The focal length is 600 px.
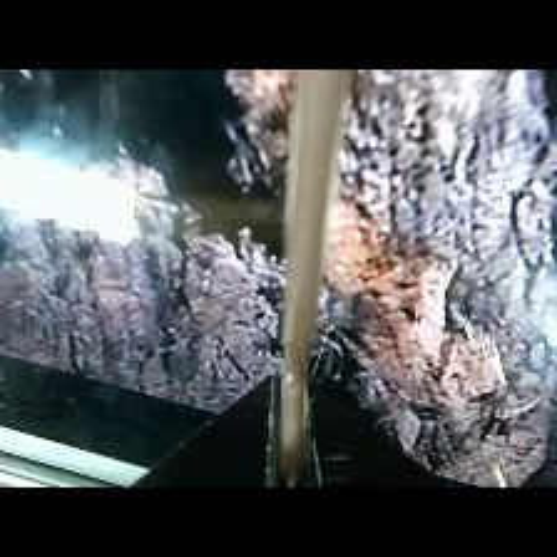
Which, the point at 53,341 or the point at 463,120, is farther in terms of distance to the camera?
the point at 53,341

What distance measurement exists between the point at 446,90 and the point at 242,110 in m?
0.057

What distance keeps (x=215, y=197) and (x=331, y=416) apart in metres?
0.089

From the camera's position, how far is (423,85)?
0.531 ft

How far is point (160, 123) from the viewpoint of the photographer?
181 mm

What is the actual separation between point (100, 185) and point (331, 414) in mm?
113

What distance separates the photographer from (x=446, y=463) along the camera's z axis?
0.223m

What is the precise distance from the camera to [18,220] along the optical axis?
0.679ft

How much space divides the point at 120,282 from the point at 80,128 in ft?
0.177

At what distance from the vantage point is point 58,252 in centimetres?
21.0

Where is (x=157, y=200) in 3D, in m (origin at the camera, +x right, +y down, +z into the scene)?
(-0.033, -0.029, 0.193)

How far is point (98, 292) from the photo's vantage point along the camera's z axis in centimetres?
21.5

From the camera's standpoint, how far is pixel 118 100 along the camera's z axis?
0.181 m

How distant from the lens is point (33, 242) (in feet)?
0.690

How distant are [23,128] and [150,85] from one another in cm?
4.6

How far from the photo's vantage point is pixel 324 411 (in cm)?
12.7

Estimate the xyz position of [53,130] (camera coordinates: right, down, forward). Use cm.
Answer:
(-6.6, -5.0, 18.9)

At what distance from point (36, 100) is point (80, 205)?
35 millimetres

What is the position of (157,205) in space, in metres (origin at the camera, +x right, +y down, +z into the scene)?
(-0.033, -0.027, 0.194)
